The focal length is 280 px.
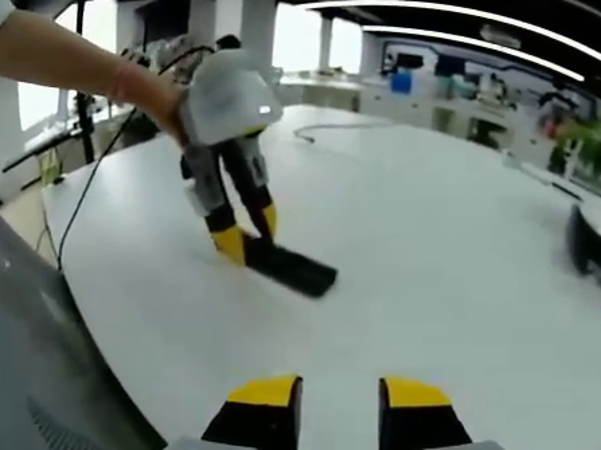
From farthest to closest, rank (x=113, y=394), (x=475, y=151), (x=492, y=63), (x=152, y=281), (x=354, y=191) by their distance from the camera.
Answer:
(x=492, y=63) > (x=475, y=151) > (x=354, y=191) > (x=152, y=281) > (x=113, y=394)

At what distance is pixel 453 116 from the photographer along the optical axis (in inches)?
112.13

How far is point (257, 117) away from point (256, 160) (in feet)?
0.267

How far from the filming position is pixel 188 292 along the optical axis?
0.882 feet

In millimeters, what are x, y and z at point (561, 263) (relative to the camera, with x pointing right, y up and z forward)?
(398, -55, 299)

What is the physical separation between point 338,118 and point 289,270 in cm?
88.5

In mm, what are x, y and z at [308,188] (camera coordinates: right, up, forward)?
(13, 60, 474)

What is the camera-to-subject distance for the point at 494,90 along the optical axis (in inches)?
147.09

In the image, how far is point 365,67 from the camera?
4.965 m

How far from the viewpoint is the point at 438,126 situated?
248.9 centimetres

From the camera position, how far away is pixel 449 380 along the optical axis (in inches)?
7.11

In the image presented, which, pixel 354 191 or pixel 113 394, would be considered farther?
pixel 354 191

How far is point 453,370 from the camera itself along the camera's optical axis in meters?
0.188

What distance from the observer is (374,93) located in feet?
8.258

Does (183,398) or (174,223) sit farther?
(174,223)

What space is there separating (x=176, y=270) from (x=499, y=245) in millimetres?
432

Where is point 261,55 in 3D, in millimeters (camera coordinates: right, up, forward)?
(-592, 2302, 3376)

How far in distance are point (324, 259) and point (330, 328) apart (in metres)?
0.096

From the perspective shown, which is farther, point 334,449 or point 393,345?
point 393,345

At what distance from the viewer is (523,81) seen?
135.05 inches

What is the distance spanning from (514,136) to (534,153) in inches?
9.43

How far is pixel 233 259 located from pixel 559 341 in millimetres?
377

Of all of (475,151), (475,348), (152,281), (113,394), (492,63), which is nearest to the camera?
(113,394)
